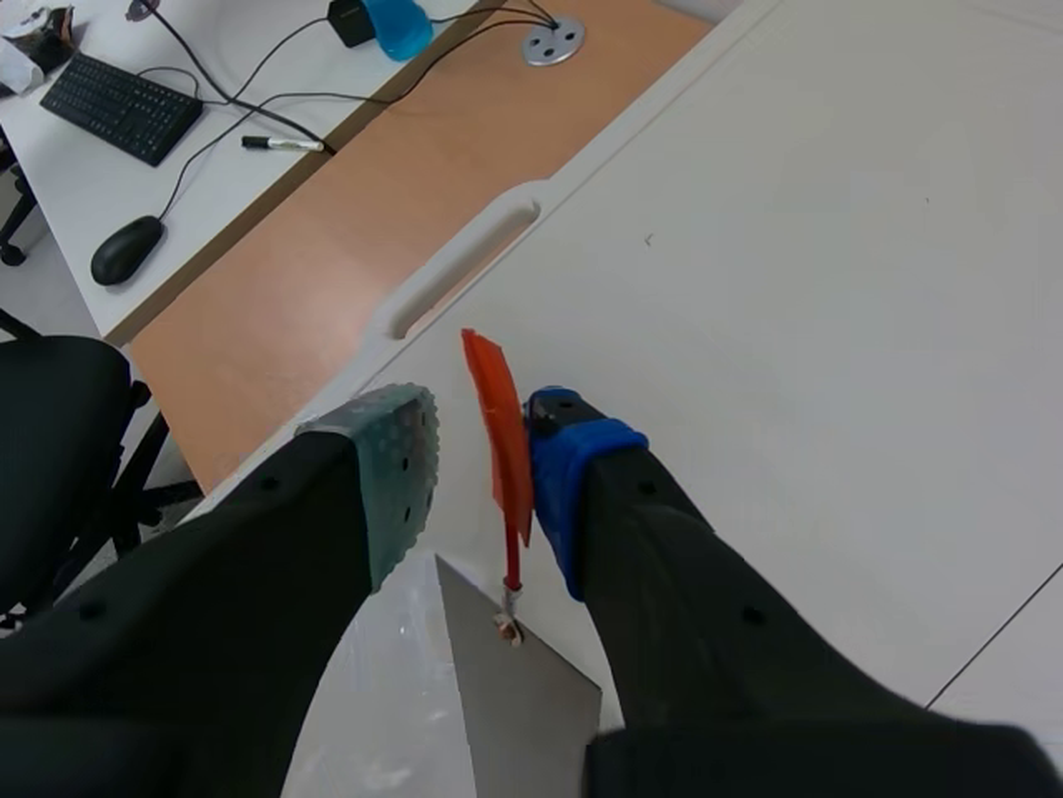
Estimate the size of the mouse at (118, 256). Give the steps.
Actual size ≈ 10.7 cm
Edge pixels: (95, 280), (158, 218)
Size in the image = √((158 - 95)² + (280 - 218)²) = 88 px
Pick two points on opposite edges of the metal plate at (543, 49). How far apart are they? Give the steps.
Actual size ≈ 7.5 cm
Edge pixels: (524, 57), (583, 27)
Size in the image = √((583 - 524)² + (57 - 27)²) = 66 px
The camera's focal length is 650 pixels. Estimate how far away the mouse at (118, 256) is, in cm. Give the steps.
Depth = focal length · actual size / size in the image = 650 · 10.7 / 88 = 79.0 cm
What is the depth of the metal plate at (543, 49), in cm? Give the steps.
Depth = focal length · actual size / size in the image = 650 · 7.5 / 66 = 73.9 cm
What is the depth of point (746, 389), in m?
0.272
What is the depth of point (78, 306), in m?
2.078
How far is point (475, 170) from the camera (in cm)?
69.8
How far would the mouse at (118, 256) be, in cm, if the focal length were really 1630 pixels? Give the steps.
Depth = focal length · actual size / size in the image = 1630 · 10.7 / 88 = 198.2 cm
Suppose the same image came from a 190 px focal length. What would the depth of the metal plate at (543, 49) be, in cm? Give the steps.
Depth = focal length · actual size / size in the image = 190 · 7.5 / 66 = 21.6 cm
